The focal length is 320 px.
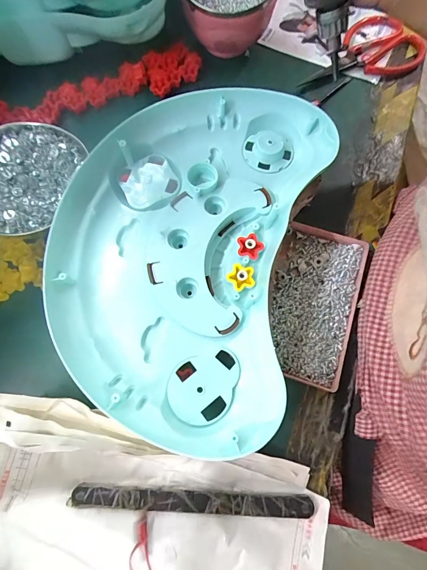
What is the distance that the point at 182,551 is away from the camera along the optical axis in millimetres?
261

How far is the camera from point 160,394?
26.1 cm

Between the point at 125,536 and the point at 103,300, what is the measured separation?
19.8 centimetres

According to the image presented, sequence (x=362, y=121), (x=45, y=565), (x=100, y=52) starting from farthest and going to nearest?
1. (x=362, y=121)
2. (x=100, y=52)
3. (x=45, y=565)

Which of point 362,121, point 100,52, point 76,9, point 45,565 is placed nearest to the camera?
point 45,565

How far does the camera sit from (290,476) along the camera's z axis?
0.279 meters

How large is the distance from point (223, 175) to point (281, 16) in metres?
0.311

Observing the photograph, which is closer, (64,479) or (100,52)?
(64,479)

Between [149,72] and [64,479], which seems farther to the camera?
[149,72]

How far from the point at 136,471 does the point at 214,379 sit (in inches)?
4.29

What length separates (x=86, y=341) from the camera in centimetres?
26.5

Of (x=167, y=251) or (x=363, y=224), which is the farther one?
(x=363, y=224)

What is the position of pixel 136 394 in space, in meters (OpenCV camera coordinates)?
(-0.063, 0.089, 0.258)

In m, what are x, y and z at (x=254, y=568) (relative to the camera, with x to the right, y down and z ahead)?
(0.033, 0.226, 0.252)

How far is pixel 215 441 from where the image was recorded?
0.240 metres

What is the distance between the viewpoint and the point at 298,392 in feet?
1.014

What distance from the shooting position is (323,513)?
0.269 m

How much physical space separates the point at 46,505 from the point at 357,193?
44.5 centimetres

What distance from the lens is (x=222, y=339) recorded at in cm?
27.5

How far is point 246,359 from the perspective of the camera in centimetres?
26.8

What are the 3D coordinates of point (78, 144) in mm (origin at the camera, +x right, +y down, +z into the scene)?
(-142, -147, 332)

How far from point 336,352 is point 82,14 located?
0.414 metres

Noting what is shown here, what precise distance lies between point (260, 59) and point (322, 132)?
19.1 cm
